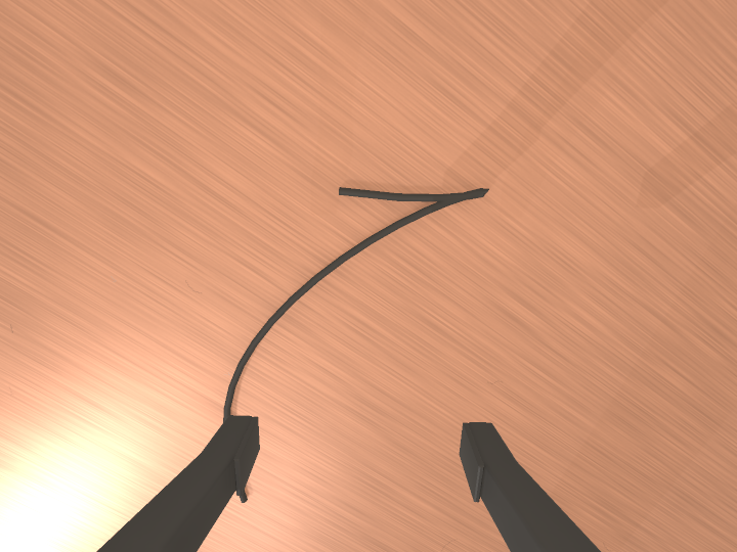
Query: What is the distance between the camera and the spot at pixel (678, 451)? Tell me briefly.
Result: 8.0 in from the camera.
Query: Which has the larger distance to the camera, the spot at pixel (66, 221) or the spot at pixel (712, 518)? Tell me briefly.
Result: The spot at pixel (712, 518) is the more distant one.
Query: Which of the two, the spot at pixel (268, 43) or the spot at pixel (391, 321), is further from the camera? Tell me briefly.
Result: It would be the spot at pixel (391, 321).
Query: Which is closest to the camera between the spot at pixel (280, 444) and the spot at pixel (327, 136)? Tell me briefly.
Result: Closer: the spot at pixel (327, 136)
Query: Could you tell me how far apart the spot at pixel (678, 451) and the spot at pixel (280, 444) really are? Tell me briefly.
Result: Approximately 8.3 in.
